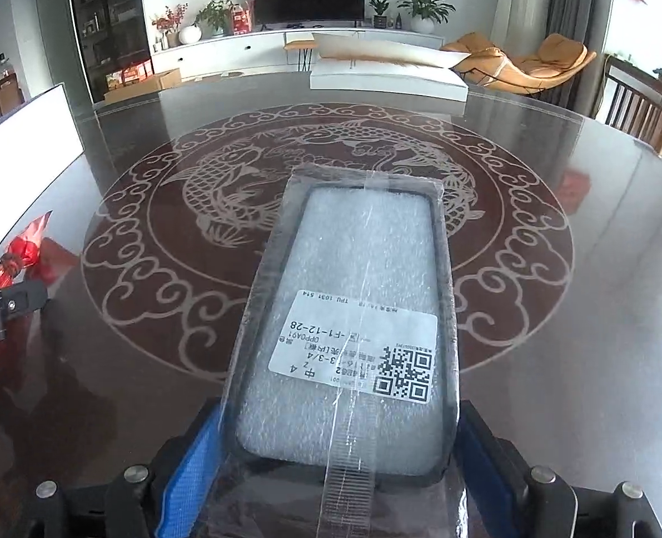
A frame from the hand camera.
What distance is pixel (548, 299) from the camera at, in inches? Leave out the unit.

6.1

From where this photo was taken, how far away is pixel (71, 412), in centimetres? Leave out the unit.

11.2

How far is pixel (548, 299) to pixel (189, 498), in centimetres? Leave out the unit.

18.1

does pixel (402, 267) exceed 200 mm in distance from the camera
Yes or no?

no

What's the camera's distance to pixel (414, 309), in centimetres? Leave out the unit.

13.2

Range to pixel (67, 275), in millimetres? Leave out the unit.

174

